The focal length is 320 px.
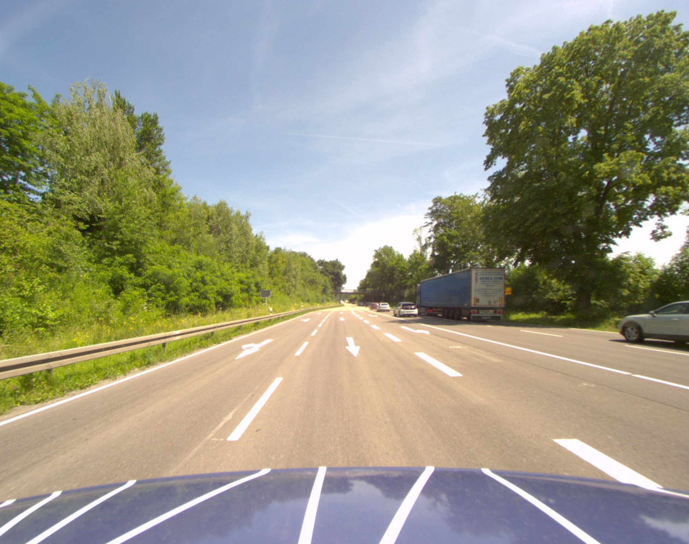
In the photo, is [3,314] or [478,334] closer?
[3,314]

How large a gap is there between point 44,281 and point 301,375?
1400 centimetres

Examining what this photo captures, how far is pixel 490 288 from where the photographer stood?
23396 mm

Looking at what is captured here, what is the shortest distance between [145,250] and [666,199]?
30387mm

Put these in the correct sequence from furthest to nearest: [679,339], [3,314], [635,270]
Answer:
[635,270] > [679,339] > [3,314]

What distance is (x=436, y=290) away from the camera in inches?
1292

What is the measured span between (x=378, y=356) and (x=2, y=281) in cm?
1551

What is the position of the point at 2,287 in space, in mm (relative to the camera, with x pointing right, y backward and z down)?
(-12199, -10480, 524)

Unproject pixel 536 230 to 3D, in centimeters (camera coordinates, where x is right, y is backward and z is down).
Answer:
(1177, -2099, -243)

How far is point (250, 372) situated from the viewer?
7617mm

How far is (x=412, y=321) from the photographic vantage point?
2587 cm

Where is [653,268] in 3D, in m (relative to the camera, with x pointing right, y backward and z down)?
(21.44, -23.95, -0.06)

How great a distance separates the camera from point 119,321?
1260cm

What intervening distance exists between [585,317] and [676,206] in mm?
7447

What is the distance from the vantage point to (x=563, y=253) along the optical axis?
22.5 meters

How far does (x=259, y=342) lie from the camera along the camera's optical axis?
13806mm

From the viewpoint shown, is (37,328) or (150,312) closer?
(37,328)

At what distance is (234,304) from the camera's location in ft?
88.7

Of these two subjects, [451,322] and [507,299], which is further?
[451,322]

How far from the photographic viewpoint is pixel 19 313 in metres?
9.73

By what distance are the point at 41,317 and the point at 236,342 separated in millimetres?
6893

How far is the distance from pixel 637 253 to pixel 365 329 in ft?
69.7

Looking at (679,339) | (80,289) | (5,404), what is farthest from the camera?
(80,289)
